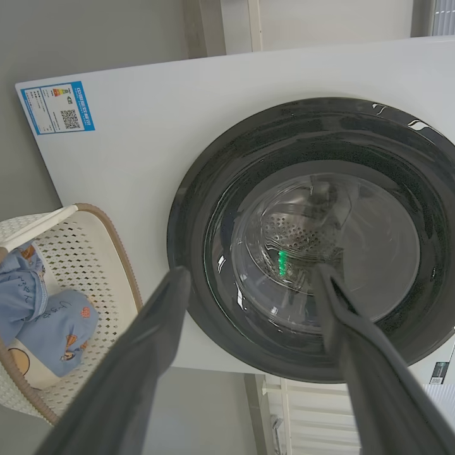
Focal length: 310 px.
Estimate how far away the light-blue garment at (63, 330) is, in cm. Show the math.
Actual span ≈ 10.6 cm
Edges: (38, 357), (90, 303)
Apparent span = √((90 − 38)² + (357 − 303)²) = 75 px
Distance = focal length × actual span / apparent span = 310 × 10.6 / 75 = 43.8 cm
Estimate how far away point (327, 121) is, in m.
0.362
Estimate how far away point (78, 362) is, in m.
0.493
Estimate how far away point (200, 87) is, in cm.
39.1
